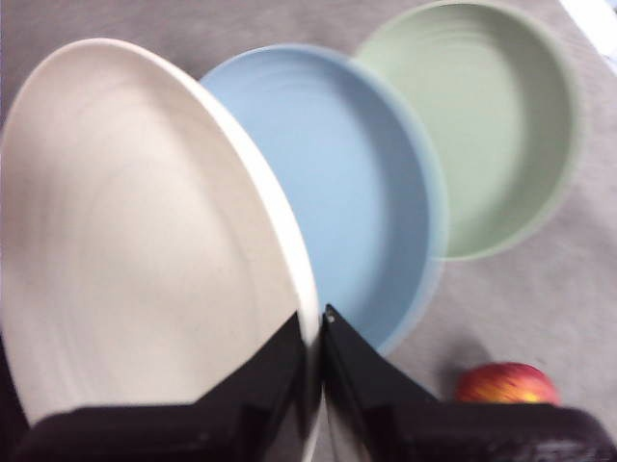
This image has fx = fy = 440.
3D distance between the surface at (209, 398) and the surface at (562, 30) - 71 cm
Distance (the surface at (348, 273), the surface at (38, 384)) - 17 cm
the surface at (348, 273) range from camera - 27 cm
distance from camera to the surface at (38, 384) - 22 cm
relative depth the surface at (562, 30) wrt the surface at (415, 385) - 52 cm
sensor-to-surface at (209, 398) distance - 8 cm
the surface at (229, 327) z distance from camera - 16 cm
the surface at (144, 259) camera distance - 18 cm
